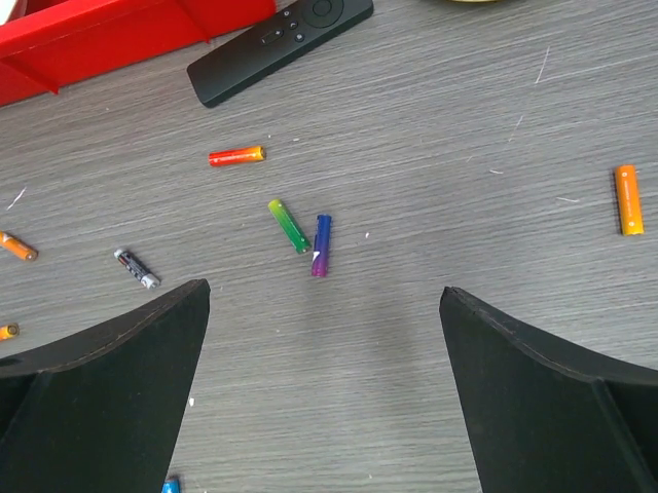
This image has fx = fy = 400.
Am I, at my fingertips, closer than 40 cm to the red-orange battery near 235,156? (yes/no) Yes.
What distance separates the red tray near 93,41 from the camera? Around 29.8 cm.
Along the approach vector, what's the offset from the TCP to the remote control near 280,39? Around 23.2 cm.
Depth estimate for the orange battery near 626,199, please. Around 24.2 cm.
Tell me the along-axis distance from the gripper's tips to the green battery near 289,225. Around 11.1 cm.
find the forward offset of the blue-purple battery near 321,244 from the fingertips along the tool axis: Around 9.5 cm.
